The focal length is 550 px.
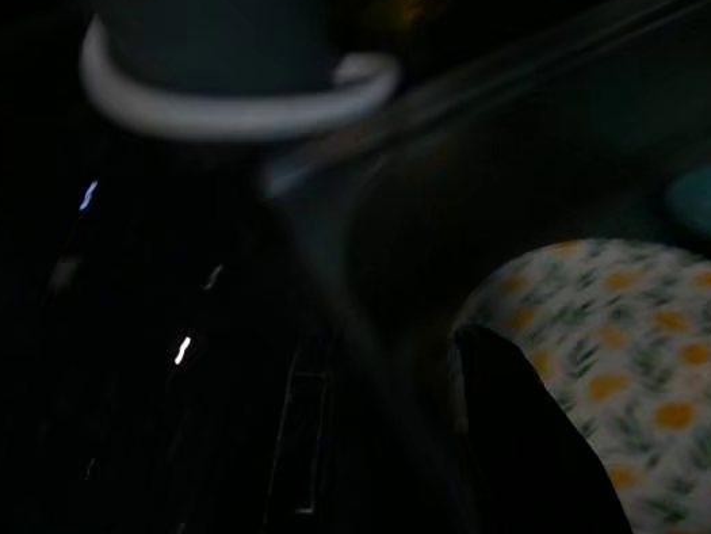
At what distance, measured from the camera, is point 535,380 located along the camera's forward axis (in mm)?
90

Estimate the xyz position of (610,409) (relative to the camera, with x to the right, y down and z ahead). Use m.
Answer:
(0.134, 0.075, 0.283)

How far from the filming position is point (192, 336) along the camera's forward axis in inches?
9.44

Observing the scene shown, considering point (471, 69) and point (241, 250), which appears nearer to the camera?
point (241, 250)

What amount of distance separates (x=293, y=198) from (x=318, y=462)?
263 mm

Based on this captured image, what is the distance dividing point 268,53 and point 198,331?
13.5 centimetres

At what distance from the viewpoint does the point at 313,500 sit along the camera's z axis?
6.7 cm

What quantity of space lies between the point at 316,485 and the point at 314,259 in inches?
9.00

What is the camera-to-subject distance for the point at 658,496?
0.834 ft

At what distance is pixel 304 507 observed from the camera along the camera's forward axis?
0.07 meters

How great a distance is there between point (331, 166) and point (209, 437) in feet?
0.61

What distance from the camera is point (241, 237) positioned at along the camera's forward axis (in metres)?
0.27

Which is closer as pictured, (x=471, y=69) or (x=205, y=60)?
(x=205, y=60)

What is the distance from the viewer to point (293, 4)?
259mm

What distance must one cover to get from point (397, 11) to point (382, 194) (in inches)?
4.94

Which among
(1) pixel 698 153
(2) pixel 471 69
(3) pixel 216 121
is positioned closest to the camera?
(3) pixel 216 121

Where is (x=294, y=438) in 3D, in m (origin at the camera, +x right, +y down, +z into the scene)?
(-0.008, 0.023, 0.075)

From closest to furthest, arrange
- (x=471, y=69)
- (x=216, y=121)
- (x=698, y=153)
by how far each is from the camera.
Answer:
(x=216, y=121) → (x=471, y=69) → (x=698, y=153)

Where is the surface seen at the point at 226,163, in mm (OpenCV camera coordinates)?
(-72, -58, 311)

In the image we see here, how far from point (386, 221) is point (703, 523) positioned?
0.730ft

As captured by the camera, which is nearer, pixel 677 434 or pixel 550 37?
pixel 677 434

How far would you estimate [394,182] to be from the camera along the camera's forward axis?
0.34 metres

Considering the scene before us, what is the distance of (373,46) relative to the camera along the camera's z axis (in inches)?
14.07
